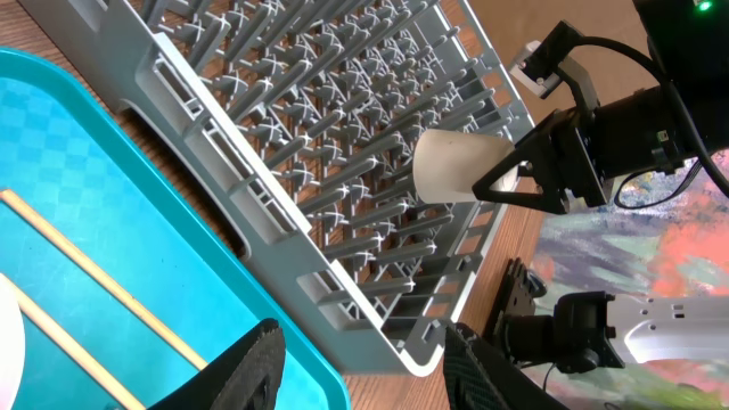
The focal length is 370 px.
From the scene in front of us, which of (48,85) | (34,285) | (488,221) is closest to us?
(34,285)

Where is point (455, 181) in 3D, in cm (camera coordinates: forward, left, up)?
(35.6, -8.6, 2.3)

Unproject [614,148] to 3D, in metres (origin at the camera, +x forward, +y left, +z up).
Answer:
(0.269, -0.182, 0.042)

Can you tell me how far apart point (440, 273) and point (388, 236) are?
0.251ft

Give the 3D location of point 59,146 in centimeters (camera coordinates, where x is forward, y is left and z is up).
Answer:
(26.1, 21.8, 4.3)

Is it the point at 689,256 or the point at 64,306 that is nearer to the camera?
the point at 64,306

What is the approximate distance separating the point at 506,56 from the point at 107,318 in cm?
84.6

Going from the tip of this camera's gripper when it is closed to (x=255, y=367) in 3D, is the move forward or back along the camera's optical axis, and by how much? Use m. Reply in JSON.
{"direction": "back", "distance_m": 0.023}

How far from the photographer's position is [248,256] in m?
0.314

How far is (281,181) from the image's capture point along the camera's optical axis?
0.374m

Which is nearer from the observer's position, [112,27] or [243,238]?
[112,27]

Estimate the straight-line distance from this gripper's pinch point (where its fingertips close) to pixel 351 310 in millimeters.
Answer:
220

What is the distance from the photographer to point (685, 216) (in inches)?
32.24

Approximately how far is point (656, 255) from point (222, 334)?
3.327ft

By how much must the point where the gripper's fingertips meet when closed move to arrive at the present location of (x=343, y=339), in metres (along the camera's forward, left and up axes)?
(0.224, 0.018, -0.082)

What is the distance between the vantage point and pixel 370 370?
325mm

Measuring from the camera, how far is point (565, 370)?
1.483ft

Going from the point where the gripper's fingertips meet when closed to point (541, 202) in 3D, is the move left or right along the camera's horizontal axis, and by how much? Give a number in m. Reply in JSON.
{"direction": "right", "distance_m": 0.139}

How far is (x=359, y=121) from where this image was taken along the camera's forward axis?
18.08 inches

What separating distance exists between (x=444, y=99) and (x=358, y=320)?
1.284 ft

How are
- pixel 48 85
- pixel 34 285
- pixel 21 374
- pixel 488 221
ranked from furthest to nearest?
pixel 488 221
pixel 48 85
pixel 34 285
pixel 21 374

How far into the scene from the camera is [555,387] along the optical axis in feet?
4.346

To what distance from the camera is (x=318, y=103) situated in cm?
42.7

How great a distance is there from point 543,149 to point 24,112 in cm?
36.7

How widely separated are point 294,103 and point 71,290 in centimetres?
24.5

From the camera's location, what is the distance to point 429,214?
49.5cm
